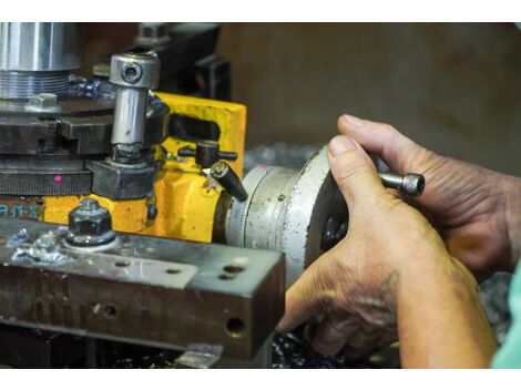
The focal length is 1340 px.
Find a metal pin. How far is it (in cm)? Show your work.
Pixel: (404, 182)
Edges: (378, 175), (424, 186)
Apparent size = √((424 − 378)² + (186 − 175)²) = 47 px
Physical size ≈ 4.2 cm
Distance = focal length × physical size ÷ apparent size = 1340 × 4.2 ÷ 47 = 119.7 cm
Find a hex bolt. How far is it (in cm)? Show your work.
Pixel: (131, 101)
Edges: (123, 163), (138, 53)
Apparent size = √((138 − 123)² + (163 − 53)²) = 111 px
Physical size ≈ 9.4 cm
Distance = focal length × physical size ÷ apparent size = 1340 × 9.4 ÷ 111 = 113.5 cm
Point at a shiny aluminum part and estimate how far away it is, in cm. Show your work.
Pixel: (287, 212)
Edges: (235, 245), (334, 181)
Apparent size = √((334 − 235)² + (245 − 181)²) = 118 px
Physical size ≈ 10.6 cm
Distance = focal length × physical size ÷ apparent size = 1340 × 10.6 ÷ 118 = 120.4 cm
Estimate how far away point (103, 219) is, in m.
1.02
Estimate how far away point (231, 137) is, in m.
1.35
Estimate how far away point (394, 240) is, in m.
1.15
